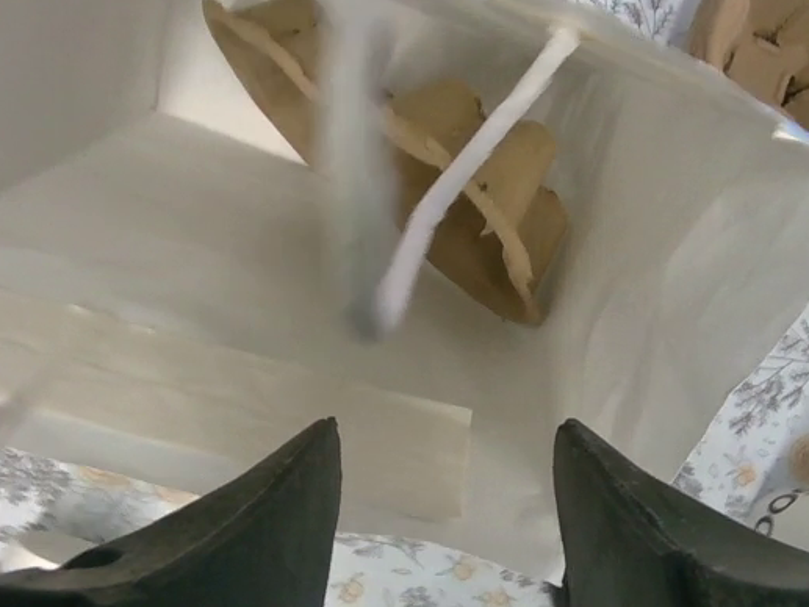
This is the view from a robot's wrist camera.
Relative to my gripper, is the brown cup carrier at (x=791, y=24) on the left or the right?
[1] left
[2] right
2
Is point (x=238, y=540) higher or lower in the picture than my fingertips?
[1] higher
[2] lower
2
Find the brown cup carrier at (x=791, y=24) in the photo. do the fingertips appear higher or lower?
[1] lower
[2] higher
1
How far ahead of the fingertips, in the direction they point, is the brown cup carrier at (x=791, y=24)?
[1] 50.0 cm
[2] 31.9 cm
2
